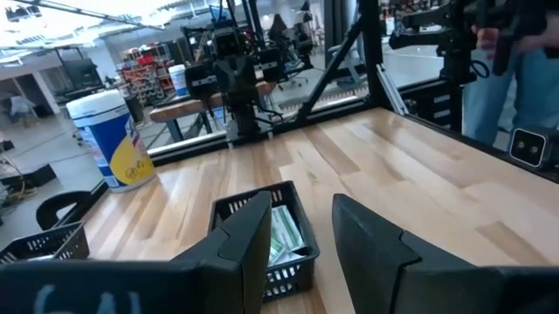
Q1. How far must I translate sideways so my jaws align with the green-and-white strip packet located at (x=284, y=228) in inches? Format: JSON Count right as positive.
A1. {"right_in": -0.3}

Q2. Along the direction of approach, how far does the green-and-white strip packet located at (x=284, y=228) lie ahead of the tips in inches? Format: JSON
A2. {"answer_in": 7.8}

